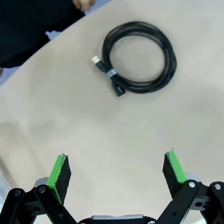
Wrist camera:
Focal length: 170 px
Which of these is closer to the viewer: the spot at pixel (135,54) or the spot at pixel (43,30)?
The spot at pixel (135,54).
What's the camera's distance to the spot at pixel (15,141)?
15.2 in.
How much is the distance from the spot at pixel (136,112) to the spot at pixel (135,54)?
4.8 in.
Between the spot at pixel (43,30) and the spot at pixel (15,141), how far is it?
12.1 in.
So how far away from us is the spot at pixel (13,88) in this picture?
14.7 in.
